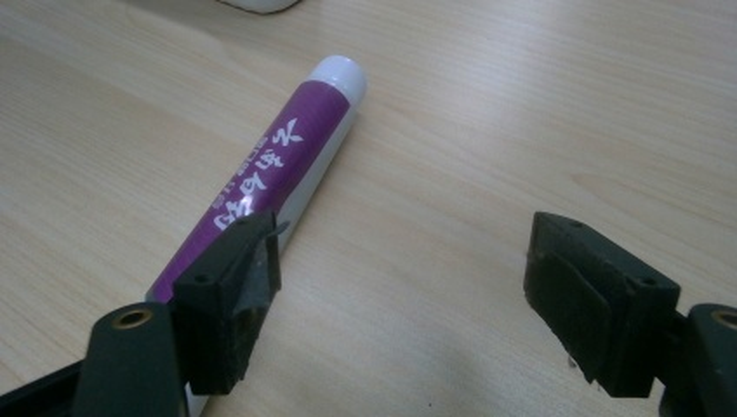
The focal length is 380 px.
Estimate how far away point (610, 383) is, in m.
0.069
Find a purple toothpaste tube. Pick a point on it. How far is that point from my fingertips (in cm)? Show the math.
Where the fingertips would meet: pixel (397, 230), depth ≈ 11.2 cm
Purple toothpaste tube: pixel (272, 185), depth ≈ 13.6 cm
Forward = object depth - fingertip depth = 13.6 - 11.2 = 2.4 cm
Right of the fingertips ≈ -4.3 cm
Down from the fingertips ≈ -1.5 cm
Distance = sqrt(forward^2 + right^2 + down^2) = sqrt(2.4^2 + (-4.3)^2 + (-1.5)^2) = 5.1 cm
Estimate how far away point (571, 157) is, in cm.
18.7
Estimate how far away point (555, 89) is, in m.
0.218
